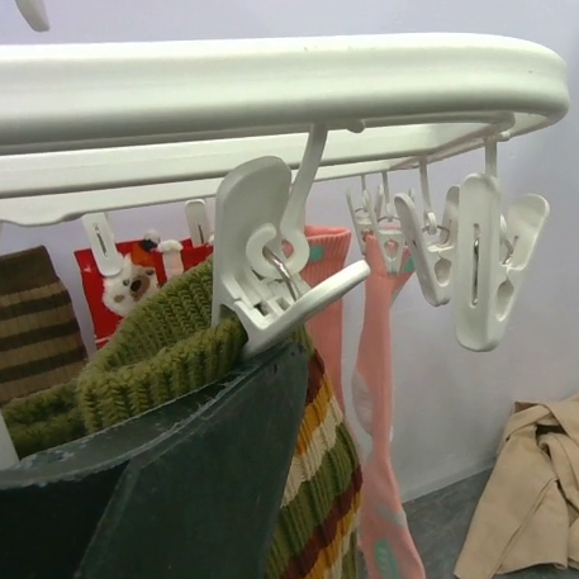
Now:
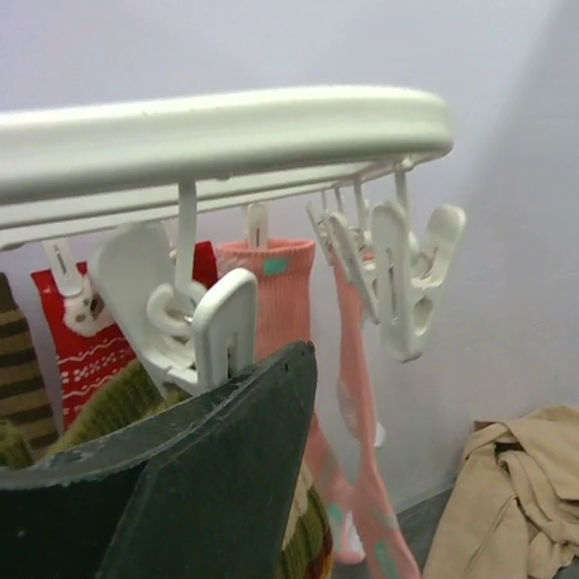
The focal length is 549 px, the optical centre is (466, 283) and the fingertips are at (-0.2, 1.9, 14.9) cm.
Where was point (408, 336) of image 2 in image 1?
[488, 322]
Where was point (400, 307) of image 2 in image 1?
[484, 289]
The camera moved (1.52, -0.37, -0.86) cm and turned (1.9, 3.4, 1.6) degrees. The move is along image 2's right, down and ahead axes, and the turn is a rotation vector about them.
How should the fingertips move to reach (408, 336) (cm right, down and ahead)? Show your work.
In image 1: (488, 322)
Lens distortion: small
Without the rotation = (488, 322) rotated by (-1.9, -3.4, -1.6) degrees = (457, 340)
Disparity in x = 457 - 408 = 49 px
Pixels from centre = 457 - 466 = -9 px
Depth = (focal length * move right - pixels from centre * move ahead) / disparity = (549 * 1.52 - (-9) * (-0.86)) / 49 = (834.48 - 7.74) / 49 = 826.74 / 49 = 16.9 cm
Right of the camera = (x - centre x) * depth / focal length = (408 - 466) * 16.9 / 549 = -1.8 cm
Down from the camera = (y - centre y) * depth / focal length = (336 - 283) * 16.9 / 549 = 1.6 cm
From the fingertips = (right, down, depth) - fingertips = (-1.8, 1.6, 16.9) - (-0.2, 1.9, 14.9) = (-1.6, -0.3, 2.0) cm
Would closing now pinch that exact spot? maybe
